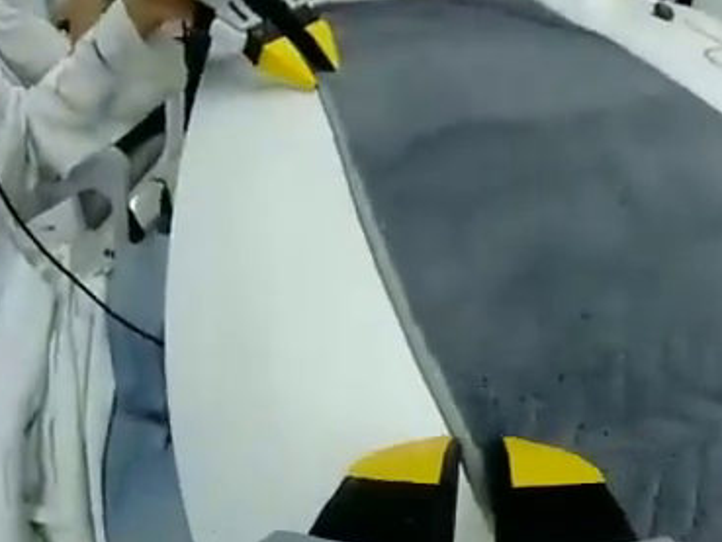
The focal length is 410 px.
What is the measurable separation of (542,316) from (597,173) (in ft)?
0.35

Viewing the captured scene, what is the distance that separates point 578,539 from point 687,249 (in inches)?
6.39

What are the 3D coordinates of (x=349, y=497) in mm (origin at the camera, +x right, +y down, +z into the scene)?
(-5, 46, 76)

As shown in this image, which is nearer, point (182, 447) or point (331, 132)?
point (182, 447)

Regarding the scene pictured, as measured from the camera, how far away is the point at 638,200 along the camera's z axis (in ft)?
0.58

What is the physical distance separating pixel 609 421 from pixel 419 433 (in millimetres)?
63

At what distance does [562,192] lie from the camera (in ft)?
0.61

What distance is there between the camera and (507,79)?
283mm

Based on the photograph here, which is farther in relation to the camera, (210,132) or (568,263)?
(210,132)

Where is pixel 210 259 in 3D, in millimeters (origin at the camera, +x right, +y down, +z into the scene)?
(-74, -5, 193)

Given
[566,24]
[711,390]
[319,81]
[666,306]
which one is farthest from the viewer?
[566,24]

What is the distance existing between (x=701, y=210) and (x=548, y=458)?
0.18m

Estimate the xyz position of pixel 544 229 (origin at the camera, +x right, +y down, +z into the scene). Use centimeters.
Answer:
(8.2, -1.8, 17.3)

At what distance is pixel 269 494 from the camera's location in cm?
11.8

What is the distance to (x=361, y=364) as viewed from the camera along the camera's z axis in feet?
0.48

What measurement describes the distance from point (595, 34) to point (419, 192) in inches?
15.42

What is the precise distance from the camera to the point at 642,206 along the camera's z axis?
6.86 inches

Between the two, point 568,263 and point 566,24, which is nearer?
point 568,263

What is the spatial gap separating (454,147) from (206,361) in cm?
17.0

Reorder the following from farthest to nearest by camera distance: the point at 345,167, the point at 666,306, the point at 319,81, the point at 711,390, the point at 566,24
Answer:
the point at 566,24, the point at 319,81, the point at 345,167, the point at 666,306, the point at 711,390

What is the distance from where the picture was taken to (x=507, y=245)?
0.17 metres

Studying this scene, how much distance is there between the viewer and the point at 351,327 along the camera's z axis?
15.7cm

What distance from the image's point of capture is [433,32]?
0.38 metres
